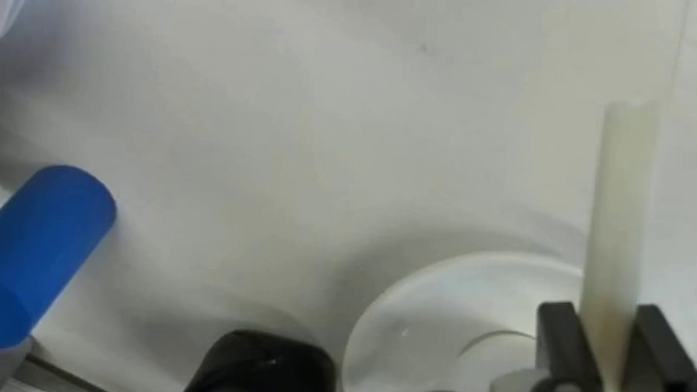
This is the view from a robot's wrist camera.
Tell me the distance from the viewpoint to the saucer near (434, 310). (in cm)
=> around 27.8 cm
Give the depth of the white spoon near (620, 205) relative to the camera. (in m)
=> around 0.144 m
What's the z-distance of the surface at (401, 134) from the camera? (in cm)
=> around 26.3 cm
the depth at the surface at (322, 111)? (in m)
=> around 0.264 m
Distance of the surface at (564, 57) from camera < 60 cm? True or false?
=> true
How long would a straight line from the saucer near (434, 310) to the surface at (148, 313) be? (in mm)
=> around 116 mm
